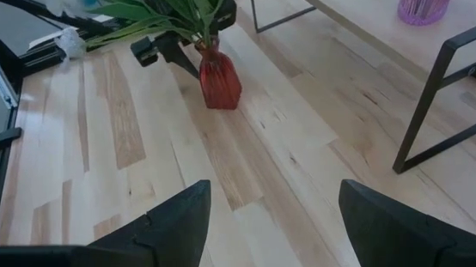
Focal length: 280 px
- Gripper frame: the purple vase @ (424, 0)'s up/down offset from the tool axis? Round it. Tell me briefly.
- Target offset 9 cm up.
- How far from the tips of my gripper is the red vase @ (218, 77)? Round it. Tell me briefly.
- approx 34 cm
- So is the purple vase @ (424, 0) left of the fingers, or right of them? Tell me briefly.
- Confirmed: right.
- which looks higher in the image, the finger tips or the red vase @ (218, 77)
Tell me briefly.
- The red vase @ (218, 77) is higher in the image.
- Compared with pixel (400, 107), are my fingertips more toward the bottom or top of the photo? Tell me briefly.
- The fingertips are closer to the bottom edge than pixel (400, 107).
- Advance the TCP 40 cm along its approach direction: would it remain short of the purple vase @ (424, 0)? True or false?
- False
